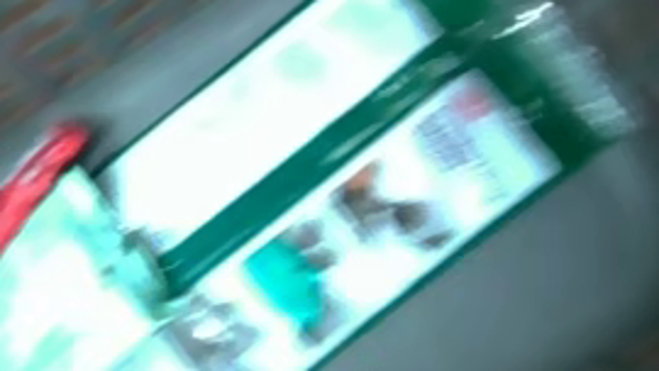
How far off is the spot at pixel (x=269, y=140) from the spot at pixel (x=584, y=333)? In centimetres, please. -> 16.2cm
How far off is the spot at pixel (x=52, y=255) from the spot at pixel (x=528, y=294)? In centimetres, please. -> 21.0cm
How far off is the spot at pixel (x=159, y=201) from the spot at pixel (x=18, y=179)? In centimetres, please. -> 6.5cm
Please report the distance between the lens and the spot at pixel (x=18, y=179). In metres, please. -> 0.344m
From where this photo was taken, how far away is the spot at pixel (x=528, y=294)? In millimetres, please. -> 363mm
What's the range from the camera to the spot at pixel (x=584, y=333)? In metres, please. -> 0.361m
